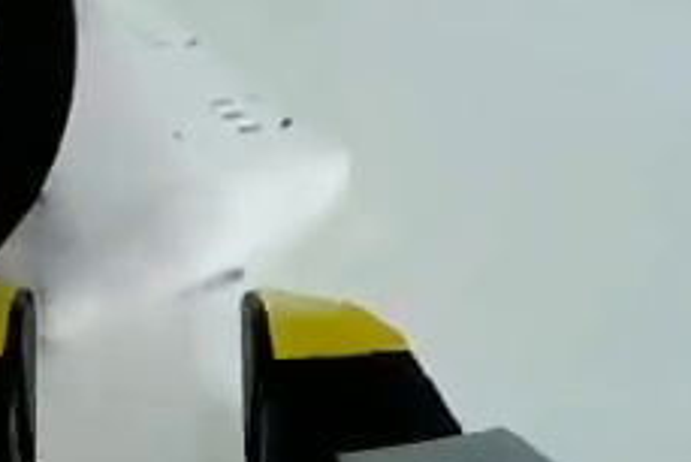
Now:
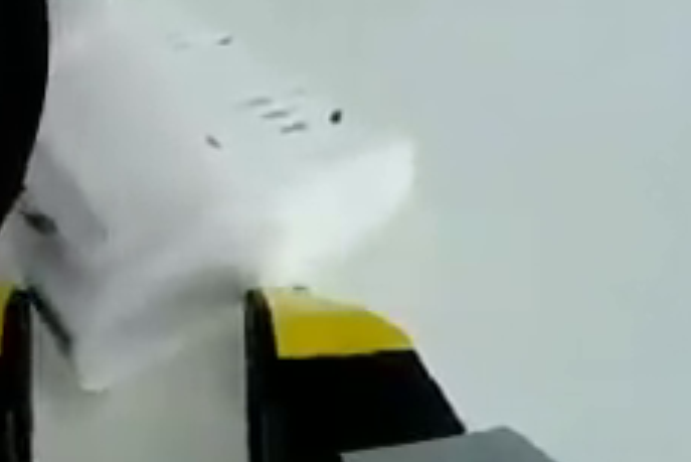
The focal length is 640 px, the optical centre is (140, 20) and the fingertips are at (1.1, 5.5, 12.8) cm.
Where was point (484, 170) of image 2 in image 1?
[417, 182]
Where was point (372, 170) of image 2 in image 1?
[313, 173]
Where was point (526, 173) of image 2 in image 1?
[454, 190]
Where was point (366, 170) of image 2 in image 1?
[308, 172]
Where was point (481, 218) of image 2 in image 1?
[410, 225]
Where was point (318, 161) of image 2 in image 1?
[268, 161]
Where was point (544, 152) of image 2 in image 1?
[473, 174]
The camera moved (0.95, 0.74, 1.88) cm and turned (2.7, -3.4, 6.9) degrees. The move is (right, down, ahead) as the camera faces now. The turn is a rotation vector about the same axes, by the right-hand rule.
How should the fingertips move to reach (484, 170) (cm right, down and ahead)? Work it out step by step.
Match in image 1: (417, 182)
Lens distortion: too large to triangulate
Depth by eye ≈ 15.5 cm
Right of the camera ≈ 9.5 cm
Down from the camera ≈ 4.1 cm
From the fingertips = (right, down, depth) - fingertips = (9.5, 4.1, 15.5) - (1.1, 5.5, 12.8) = (8.4, -1.4, 2.7) cm
Between the fingers? no
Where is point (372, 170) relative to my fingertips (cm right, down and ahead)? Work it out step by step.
Match in image 1: (313, 173)
Lens distortion: too large to triangulate
Depth by eye ≈ 14.0 cm
Right of the camera ≈ 5.4 cm
Down from the camera ≈ 3.5 cm
From the fingertips = (right, down, depth) - fingertips = (5.4, 3.5, 14.0) - (1.1, 5.5, 12.8) = (4.3, -2.0, 1.2) cm
Between the fingers? no
